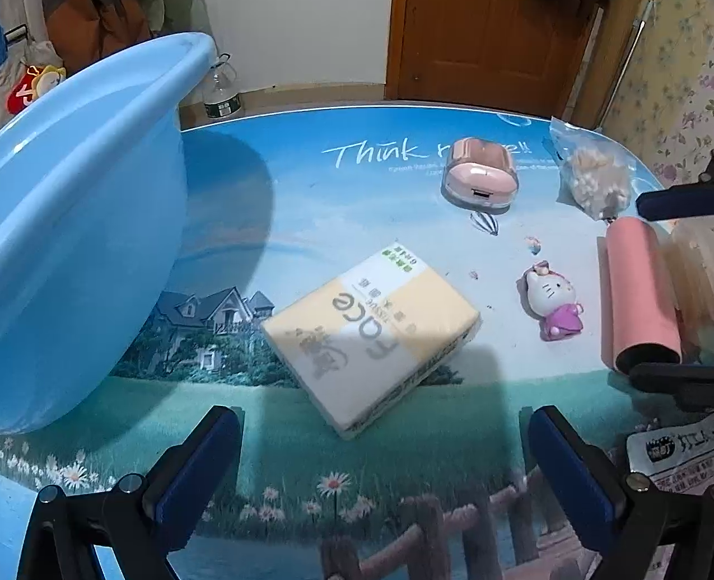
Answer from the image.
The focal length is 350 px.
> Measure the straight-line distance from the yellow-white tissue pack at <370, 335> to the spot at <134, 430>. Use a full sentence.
The actual distance between the yellow-white tissue pack at <370, 335> and the spot at <134, 430> is close to 10.6cm.
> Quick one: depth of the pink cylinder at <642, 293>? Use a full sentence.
By my estimate, the pink cylinder at <642, 293> is 11.7cm from the camera.
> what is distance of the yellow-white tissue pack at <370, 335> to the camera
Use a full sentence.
The yellow-white tissue pack at <370, 335> appears at a camera distance of 11.2cm.
